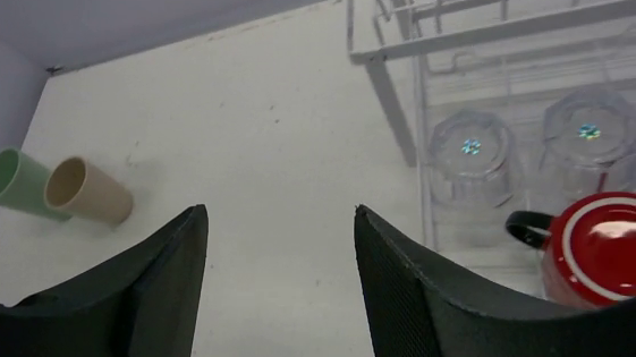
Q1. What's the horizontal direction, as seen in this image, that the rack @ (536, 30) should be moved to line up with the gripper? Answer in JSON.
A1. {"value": "left"}

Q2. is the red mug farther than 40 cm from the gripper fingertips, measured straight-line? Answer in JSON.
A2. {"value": false}

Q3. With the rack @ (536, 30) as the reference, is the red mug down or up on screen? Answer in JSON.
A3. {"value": "down"}

